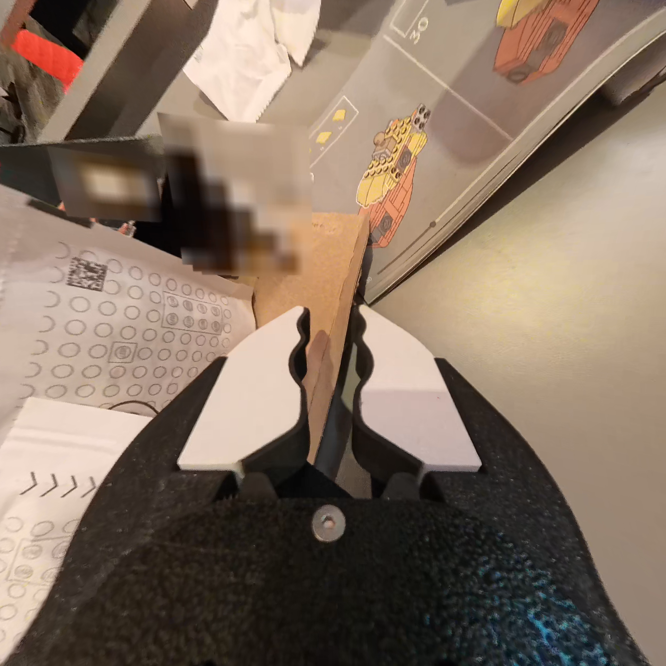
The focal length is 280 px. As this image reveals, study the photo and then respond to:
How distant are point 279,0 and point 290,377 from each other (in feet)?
0.88

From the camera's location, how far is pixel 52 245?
3.81 inches

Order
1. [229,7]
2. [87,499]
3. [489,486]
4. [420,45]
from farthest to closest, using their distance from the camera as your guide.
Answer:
[229,7]
[420,45]
[87,499]
[489,486]

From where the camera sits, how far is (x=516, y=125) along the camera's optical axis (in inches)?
4.50

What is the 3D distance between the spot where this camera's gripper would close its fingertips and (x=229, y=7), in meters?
0.25

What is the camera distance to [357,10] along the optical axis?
191 mm

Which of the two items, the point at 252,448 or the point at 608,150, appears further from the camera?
the point at 608,150

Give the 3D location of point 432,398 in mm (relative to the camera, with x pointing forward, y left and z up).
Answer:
(79, -28, -18)

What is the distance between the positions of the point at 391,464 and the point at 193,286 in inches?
5.12

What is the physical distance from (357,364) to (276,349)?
0.03 meters

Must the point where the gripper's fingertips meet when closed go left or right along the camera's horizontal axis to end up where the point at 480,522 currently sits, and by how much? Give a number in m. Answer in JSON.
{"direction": "right", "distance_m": 0.027}

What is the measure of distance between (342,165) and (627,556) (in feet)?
0.76

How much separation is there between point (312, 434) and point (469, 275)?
0.398 feet

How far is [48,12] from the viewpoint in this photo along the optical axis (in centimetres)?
100.3

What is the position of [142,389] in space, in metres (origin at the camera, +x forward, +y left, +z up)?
(0.132, 0.090, -0.027)

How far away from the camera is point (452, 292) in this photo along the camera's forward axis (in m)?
0.15

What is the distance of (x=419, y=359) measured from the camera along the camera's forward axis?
0.305 ft

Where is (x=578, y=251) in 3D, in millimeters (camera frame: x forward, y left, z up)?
(127, -111, 37)

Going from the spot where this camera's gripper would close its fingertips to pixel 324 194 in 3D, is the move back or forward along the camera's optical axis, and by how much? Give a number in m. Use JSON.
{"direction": "forward", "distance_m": 0.041}

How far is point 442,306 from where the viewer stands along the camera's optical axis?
0.488 feet

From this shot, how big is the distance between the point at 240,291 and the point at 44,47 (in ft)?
10.98

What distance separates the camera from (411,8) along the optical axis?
14.4 centimetres

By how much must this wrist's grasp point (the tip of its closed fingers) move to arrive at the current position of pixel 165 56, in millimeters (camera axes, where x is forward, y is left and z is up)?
(139, 168, 269)

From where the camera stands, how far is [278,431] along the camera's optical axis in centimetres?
6.9

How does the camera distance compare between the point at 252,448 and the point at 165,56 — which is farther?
the point at 165,56

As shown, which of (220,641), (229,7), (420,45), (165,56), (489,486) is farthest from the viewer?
(165,56)

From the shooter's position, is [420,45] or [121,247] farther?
[420,45]
